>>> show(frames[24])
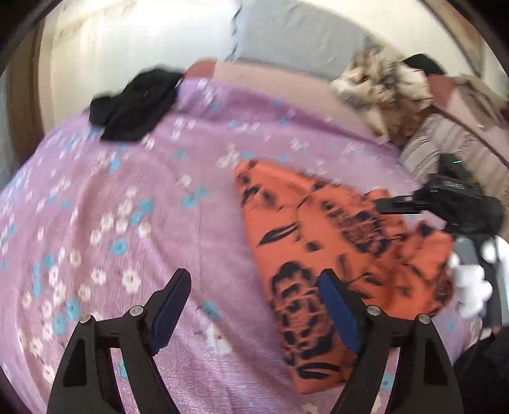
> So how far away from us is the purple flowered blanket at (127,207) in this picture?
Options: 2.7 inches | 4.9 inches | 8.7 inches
8.7 inches
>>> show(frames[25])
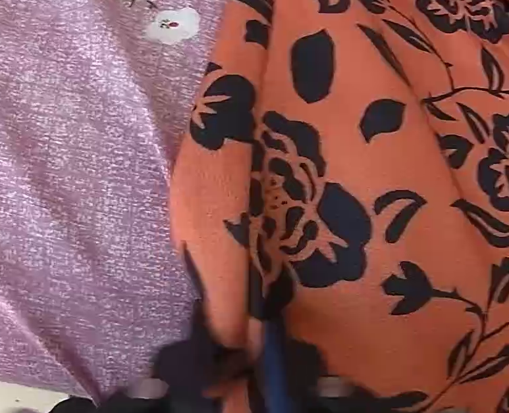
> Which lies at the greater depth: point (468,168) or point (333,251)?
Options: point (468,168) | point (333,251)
point (468,168)
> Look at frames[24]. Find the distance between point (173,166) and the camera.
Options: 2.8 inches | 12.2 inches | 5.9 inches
12.2 inches
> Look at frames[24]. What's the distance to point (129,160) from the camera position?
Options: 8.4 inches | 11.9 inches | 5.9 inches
11.9 inches
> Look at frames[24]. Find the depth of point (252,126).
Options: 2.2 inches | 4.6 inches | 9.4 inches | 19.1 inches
19.1 inches
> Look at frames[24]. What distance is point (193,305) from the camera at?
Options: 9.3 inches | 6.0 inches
6.0 inches
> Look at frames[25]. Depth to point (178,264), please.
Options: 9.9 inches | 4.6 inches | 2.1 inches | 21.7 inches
4.6 inches
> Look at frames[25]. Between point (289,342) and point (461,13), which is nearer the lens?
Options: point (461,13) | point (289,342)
point (289,342)
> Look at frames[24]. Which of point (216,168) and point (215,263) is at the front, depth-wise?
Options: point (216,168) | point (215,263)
point (215,263)
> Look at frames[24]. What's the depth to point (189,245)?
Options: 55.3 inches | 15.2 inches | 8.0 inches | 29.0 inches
8.0 inches
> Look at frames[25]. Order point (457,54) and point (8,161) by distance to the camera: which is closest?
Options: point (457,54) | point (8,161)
point (8,161)
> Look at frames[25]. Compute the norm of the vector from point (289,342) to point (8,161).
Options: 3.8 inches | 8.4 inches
3.8 inches
